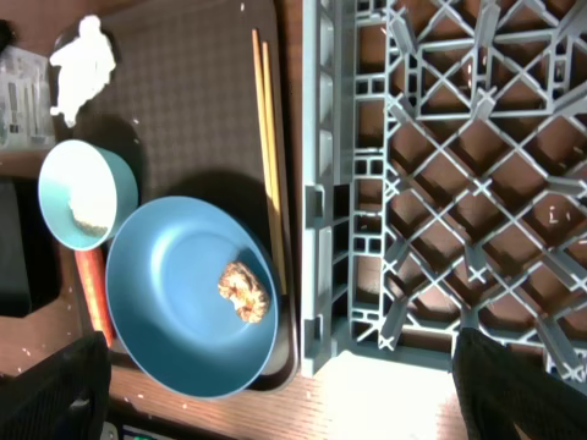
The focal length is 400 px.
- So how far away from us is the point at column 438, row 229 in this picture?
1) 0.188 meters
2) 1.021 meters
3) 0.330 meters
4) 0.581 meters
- 3
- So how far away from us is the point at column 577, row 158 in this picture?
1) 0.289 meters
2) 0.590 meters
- 1
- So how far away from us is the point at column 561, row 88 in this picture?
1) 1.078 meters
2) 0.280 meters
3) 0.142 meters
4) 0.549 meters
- 2
